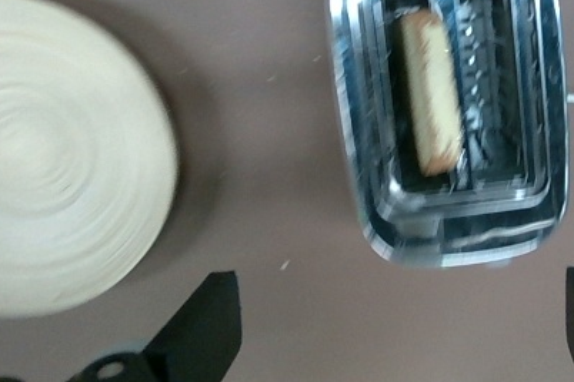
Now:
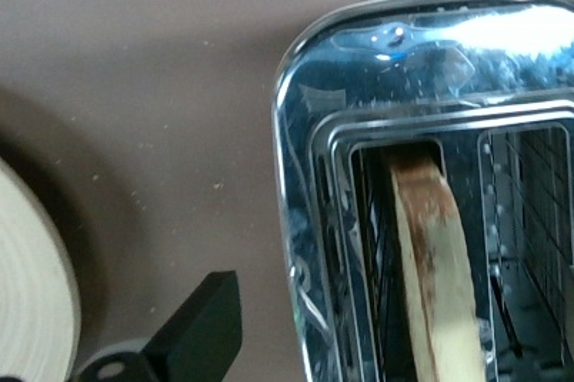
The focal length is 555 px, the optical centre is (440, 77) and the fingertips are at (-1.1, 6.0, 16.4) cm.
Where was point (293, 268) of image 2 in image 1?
[340, 73]
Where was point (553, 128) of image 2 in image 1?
out of view
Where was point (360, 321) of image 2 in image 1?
[383, 110]
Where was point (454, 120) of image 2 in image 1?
out of view
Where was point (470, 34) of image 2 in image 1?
out of view
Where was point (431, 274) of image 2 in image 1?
[427, 53]
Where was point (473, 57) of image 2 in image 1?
out of view
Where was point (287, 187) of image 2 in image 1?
[336, 23]
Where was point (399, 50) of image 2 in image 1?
out of view
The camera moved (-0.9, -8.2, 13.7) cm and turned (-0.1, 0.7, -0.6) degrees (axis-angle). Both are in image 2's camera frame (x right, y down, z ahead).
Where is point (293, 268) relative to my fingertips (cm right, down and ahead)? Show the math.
In image 1: (340, 73)
Lens distortion: small
Corrected for the turn = (340, 73) rotated by (0.1, -0.7, 0.6) degrees = (333, 71)
Parallax in y = 71 - 268 = -197 px
Pixels from centre = 71 - 77 = -6 px
Depth = (focal length * move down - pixels from centre * move ahead) / parallax = (555 * (-8.2) - (-6) * 13.7) / (-197) = (-4551 - (-82.2)) / (-197) = -4468.8 / (-197) = 22.7 cm
Right of the camera = (x - centre x) * depth / focal length = (293 - 440) * 22.7 / 555 = -6.0 cm
Down from the camera = (y - centre y) * depth / focal length = (268 - 77) * 22.7 / 555 = 7.8 cm
Offset = (right, down, depth) - fingertips = (-6.0, 7.8, 22.7) - (-1.1, 6.0, 16.4) = (-4.9, 1.8, 6.3) cm
Between the fingers? no
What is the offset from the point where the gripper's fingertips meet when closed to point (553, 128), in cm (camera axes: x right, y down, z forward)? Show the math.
In image 1: out of view, so can't triangulate
Depth by eye ~ 24.9 cm
Right of the camera = (x - centre x) * depth / focal length = (553 - 440) * 24.9 / 555 = 5.1 cm
Down from the camera = (y - centre y) * depth / focal length = (128 - 77) * 24.9 / 555 = 2.3 cm
Offset = (right, down, depth) - fingertips = (5.1, 2.3, 24.9) - (-1.1, 6.0, 16.4) = (6.2, -3.7, 8.5) cm
Between the fingers? no
